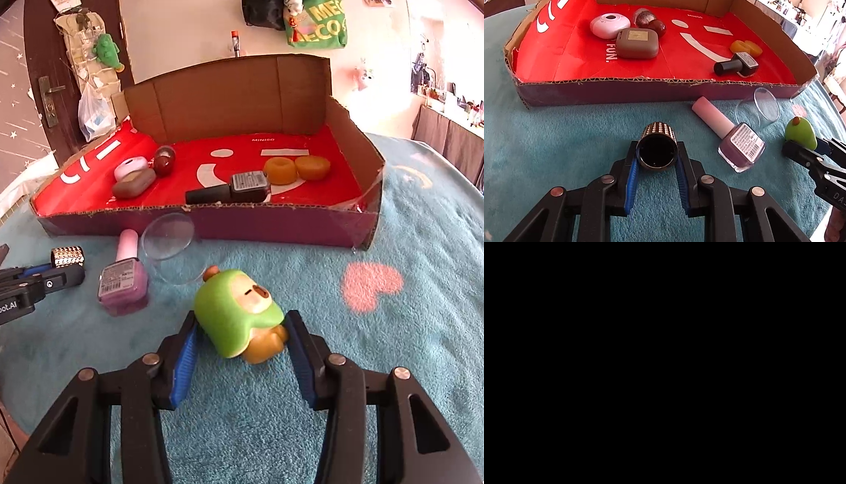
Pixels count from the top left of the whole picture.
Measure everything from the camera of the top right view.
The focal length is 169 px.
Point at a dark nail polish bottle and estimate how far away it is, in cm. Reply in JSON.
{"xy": [736, 64], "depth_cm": 19.7}
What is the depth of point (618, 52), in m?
0.175
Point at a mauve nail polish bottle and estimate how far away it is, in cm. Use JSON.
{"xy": [741, 148], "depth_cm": 12.0}
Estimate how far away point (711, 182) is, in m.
0.075
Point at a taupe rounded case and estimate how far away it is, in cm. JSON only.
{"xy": [636, 43], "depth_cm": 17.4}
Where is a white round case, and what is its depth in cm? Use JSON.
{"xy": [610, 24], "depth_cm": 18.8}
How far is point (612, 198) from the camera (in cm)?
6.9
